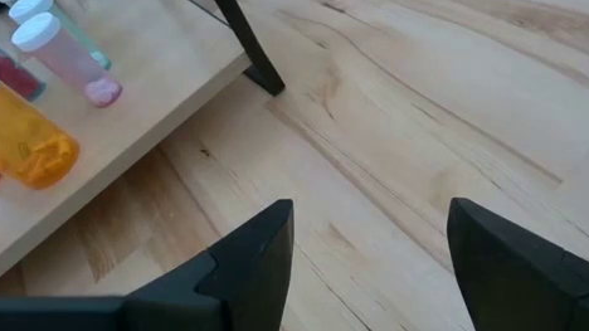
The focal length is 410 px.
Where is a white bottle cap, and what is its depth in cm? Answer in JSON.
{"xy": [34, 33], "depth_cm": 23.5}
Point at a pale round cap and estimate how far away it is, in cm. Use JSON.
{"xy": [34, 4], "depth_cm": 25.7}
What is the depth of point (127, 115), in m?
0.269
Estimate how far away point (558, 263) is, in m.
0.069
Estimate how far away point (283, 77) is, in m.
0.305
